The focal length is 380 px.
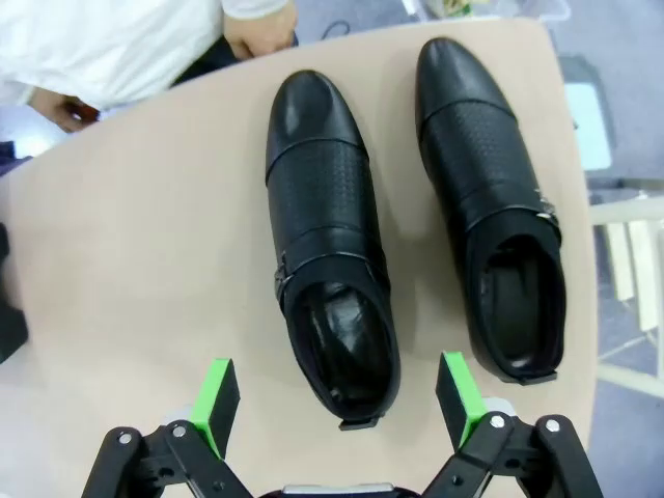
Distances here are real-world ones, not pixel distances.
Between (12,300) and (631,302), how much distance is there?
4.970 ft

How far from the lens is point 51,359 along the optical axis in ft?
1.263

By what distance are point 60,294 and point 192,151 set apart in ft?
0.805

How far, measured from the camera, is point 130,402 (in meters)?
0.371

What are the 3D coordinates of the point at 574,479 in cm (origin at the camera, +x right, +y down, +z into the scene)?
(6.1, 5.6, 6.8)

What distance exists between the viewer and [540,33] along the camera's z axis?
0.270m

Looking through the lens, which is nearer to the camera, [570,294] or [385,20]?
[570,294]

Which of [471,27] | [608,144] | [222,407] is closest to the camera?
[222,407]

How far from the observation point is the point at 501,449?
0.084 m

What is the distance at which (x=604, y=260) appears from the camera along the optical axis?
3.441ft

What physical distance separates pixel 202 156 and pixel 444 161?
0.211m

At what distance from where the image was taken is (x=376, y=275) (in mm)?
237

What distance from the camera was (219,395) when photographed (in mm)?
117

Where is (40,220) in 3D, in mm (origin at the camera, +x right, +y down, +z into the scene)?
(-354, -43, 361)

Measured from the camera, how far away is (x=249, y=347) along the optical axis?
0.340 meters

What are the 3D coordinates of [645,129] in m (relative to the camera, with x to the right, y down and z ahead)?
(1.168, -0.470, 0.991)

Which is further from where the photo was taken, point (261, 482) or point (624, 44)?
point (624, 44)

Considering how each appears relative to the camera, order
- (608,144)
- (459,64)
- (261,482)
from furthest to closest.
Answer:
1. (608,144)
2. (261,482)
3. (459,64)

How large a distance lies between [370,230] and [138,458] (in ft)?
0.661

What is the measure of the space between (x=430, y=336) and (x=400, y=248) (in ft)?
0.268

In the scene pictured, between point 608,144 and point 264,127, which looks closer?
point 264,127

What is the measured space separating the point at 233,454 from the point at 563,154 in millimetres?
443

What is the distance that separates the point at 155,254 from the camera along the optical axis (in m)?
0.342
